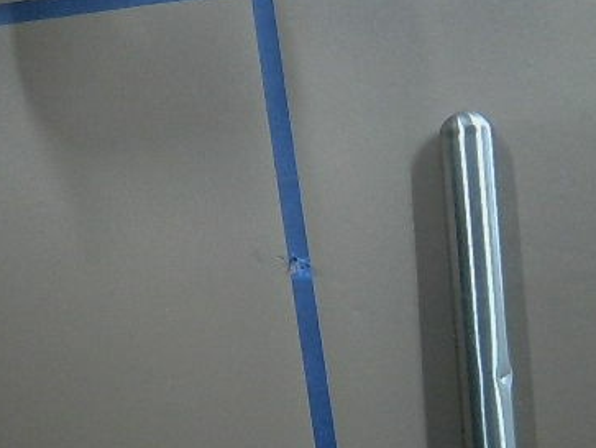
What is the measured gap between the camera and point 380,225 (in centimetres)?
36.0

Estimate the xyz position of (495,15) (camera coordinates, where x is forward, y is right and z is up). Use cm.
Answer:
(36.7, 9.2, 9.7)

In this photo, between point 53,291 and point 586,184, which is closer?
point 53,291

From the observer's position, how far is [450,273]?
362mm

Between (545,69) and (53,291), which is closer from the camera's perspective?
(53,291)

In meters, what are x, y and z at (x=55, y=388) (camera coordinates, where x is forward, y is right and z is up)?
(0.344, -0.112, -0.076)

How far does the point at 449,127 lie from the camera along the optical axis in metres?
0.354

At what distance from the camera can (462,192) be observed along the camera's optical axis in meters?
0.352

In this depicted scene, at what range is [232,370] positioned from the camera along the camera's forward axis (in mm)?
352

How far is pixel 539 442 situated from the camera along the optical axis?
36.5 cm

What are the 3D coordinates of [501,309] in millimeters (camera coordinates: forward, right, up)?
(351, 92, -39)

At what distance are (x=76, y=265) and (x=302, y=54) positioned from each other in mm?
143

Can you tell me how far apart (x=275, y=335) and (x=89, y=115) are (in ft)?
0.437

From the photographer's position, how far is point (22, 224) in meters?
0.344

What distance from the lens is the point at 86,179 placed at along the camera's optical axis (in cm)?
34.8

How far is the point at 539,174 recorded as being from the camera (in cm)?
36.8

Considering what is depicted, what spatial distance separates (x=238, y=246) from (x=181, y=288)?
3.3cm

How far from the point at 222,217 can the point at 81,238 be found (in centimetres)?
6.6

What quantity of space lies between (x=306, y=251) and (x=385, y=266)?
38mm
